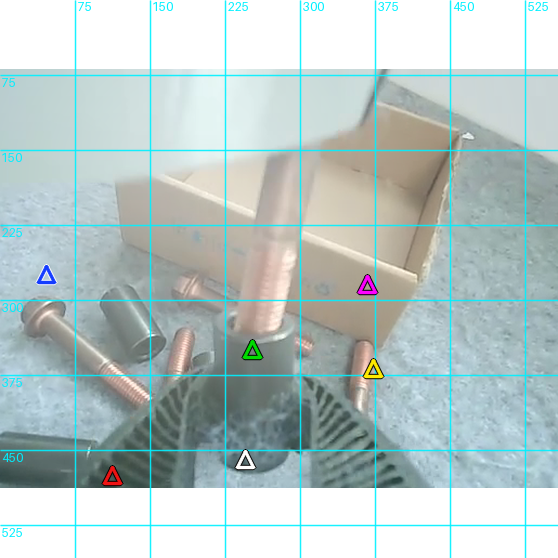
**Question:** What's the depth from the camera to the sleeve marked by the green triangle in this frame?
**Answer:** about 99 millimeters

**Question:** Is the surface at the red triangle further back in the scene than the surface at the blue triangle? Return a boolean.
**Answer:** false

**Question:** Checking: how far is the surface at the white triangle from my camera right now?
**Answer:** about 107 millimeters

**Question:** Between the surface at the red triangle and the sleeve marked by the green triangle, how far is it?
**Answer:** about 34 millimeters

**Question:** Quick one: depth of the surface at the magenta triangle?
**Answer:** about 221 millimeters

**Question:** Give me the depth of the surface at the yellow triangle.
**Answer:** about 242 millimeters

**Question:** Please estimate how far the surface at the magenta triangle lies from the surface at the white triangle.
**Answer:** about 129 millimeters

